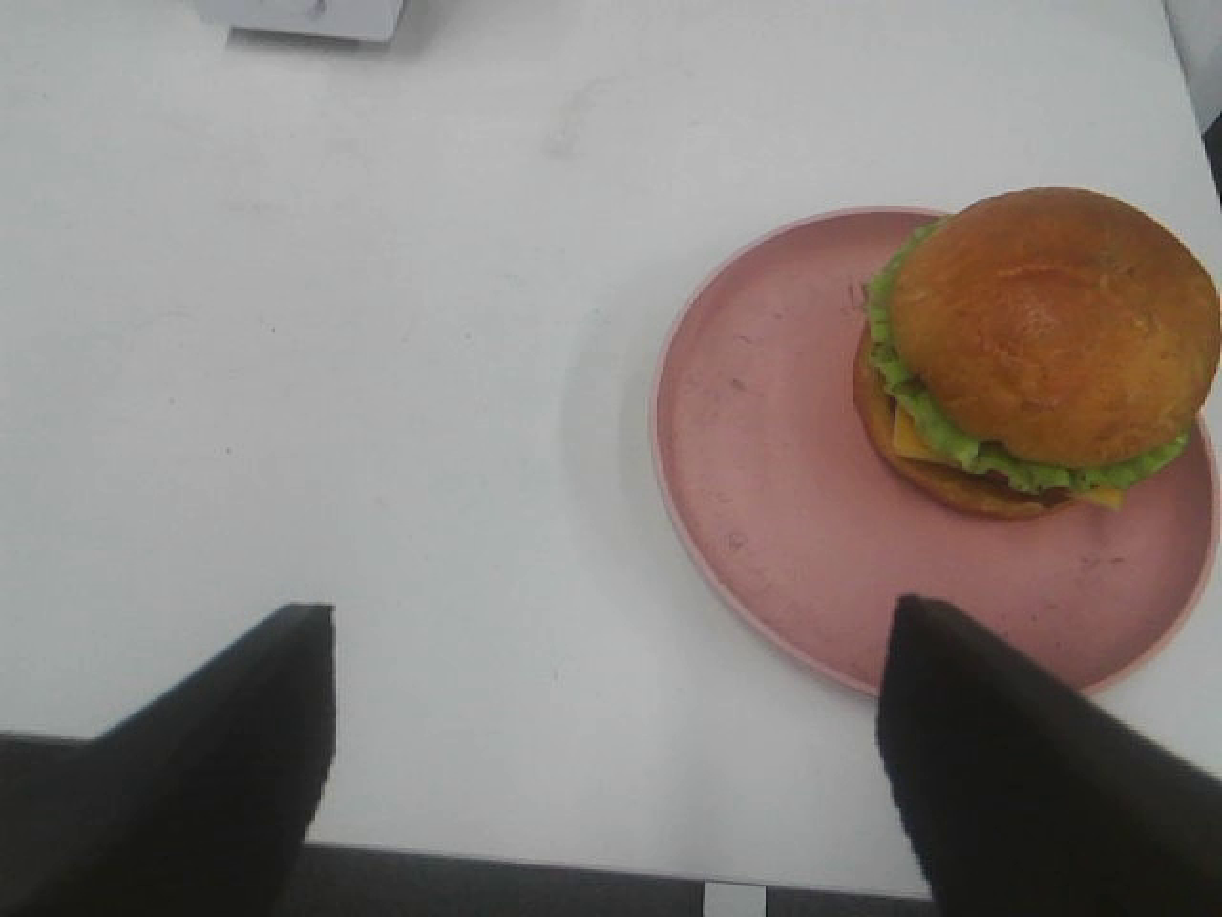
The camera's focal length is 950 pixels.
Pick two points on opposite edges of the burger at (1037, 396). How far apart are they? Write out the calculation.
Real size ≈ 11.3 cm
Opposite edges: (1037, 190), (1037, 514)
Size in pixels = 514 - 190 = 324 px
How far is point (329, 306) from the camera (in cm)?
39.7
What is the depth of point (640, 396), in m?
0.384
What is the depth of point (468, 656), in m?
0.328
